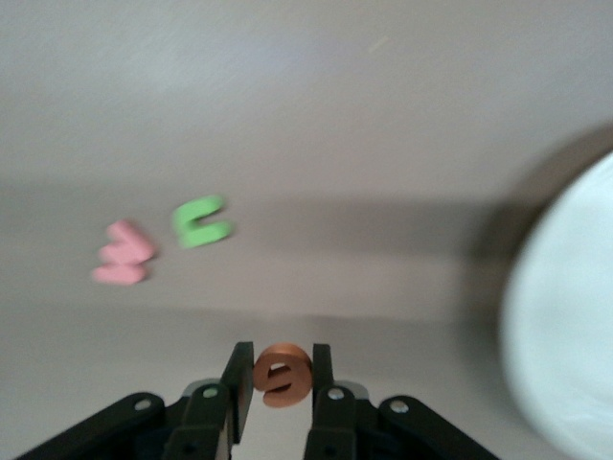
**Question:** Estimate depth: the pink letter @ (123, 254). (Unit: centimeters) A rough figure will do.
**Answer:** ~20 centimeters

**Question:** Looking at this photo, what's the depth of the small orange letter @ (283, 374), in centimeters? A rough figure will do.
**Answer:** ~15 centimeters

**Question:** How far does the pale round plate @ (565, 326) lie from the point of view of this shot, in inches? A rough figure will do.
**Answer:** ~8 inches

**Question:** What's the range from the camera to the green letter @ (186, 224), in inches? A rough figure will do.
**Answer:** ~8 inches

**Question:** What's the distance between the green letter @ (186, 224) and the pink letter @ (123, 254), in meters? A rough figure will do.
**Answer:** ~0.04 meters

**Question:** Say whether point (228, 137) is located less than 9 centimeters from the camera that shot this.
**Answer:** no

